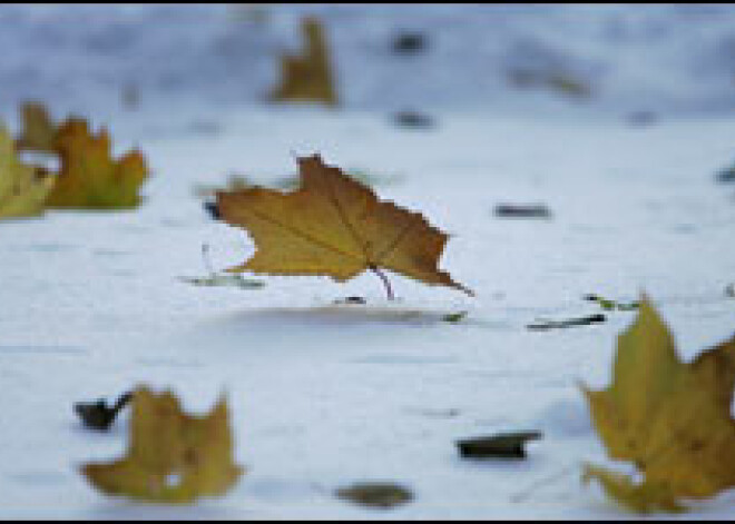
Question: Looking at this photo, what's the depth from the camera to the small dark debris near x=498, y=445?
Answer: About 0.679 m.

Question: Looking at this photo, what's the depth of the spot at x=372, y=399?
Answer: About 0.737 m.

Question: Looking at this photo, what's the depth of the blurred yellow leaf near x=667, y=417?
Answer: About 0.630 m.

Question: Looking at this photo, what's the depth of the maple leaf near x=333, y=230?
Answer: About 0.839 m.

